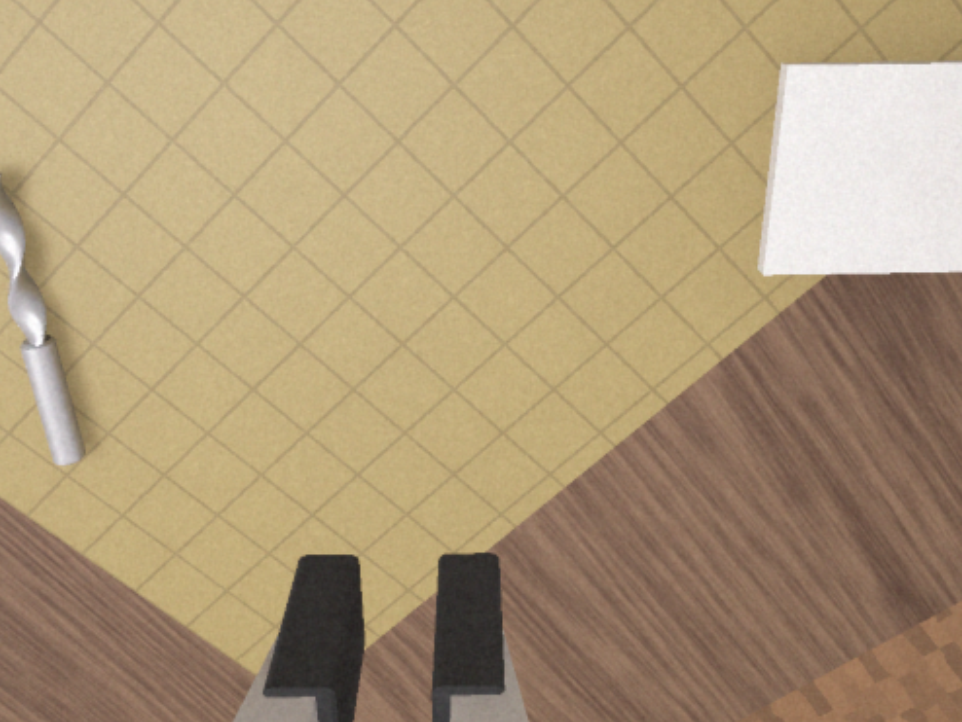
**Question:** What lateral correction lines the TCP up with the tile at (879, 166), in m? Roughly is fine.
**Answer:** 0.14 metres to the right.

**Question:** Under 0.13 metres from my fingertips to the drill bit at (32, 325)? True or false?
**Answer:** False.

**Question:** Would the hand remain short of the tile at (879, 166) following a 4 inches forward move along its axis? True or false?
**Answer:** True.

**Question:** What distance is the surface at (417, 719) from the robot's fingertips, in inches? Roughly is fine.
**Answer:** ~11 inches.

